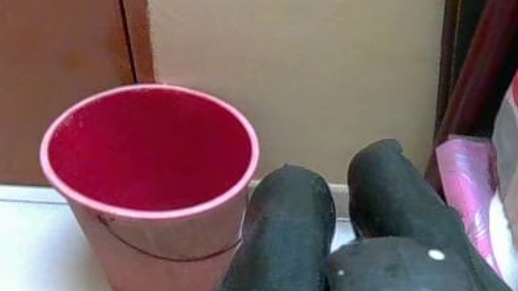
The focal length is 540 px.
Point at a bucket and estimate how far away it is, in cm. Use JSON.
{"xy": [149, 163], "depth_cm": 89.3}
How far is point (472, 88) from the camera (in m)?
0.69
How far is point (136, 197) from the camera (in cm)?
91.2
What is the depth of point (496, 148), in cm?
64.9
